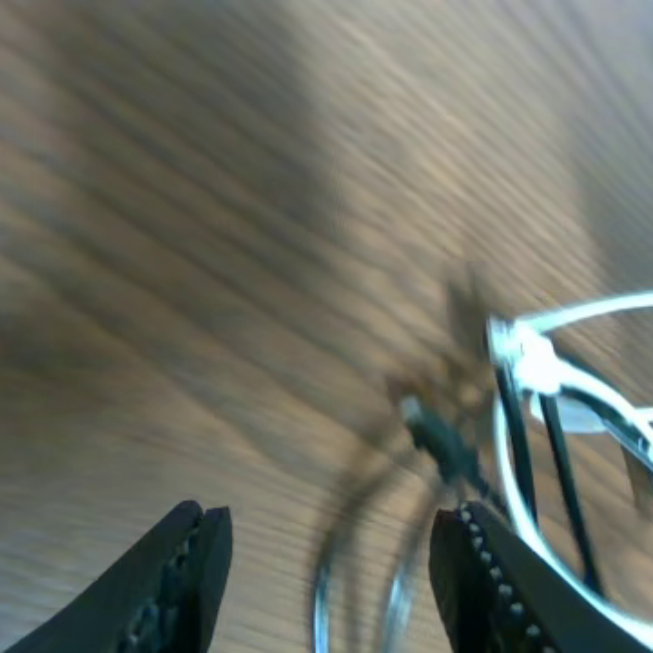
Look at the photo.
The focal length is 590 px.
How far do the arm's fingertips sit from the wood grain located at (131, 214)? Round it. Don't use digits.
Ten centimetres.
